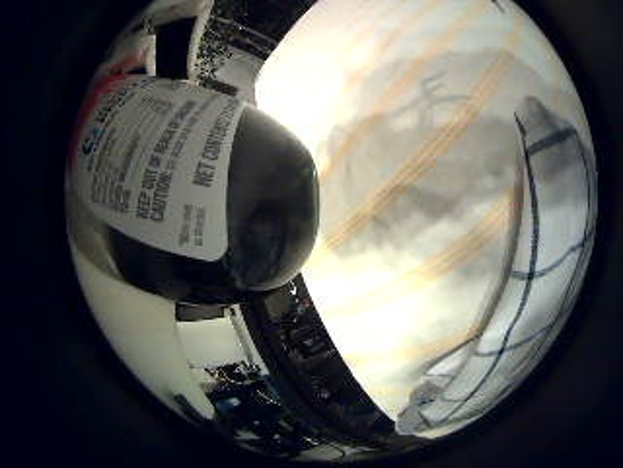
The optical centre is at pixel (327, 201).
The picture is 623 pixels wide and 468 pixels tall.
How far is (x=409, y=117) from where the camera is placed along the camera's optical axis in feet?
0.337

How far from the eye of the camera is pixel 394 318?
0.088 meters

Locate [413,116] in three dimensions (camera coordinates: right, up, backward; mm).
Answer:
(68, 64, -101)

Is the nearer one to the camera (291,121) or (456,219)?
(456,219)

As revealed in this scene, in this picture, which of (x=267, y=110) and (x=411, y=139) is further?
(x=267, y=110)

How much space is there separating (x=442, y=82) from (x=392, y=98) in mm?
50

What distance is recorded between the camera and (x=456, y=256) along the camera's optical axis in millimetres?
71

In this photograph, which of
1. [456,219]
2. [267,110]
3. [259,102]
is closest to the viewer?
[456,219]

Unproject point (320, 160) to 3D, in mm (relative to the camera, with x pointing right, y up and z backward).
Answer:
(-12, 39, -168)

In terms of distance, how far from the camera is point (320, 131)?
0.575 feet

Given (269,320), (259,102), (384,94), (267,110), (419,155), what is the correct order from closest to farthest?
(419,155)
(384,94)
(269,320)
(267,110)
(259,102)

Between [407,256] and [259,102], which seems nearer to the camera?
[407,256]

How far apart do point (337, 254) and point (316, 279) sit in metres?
0.046

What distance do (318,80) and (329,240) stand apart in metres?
0.236

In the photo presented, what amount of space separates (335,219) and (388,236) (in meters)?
0.054

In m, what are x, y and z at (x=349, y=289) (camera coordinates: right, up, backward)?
(0.017, -0.088, -0.120)

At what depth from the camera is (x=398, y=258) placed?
0.318 feet

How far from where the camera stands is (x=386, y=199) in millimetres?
110

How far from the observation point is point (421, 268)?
8.5cm

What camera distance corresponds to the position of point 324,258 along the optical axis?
5.69 inches

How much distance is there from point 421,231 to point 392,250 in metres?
0.026

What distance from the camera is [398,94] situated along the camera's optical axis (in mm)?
111

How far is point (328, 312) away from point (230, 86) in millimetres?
2577
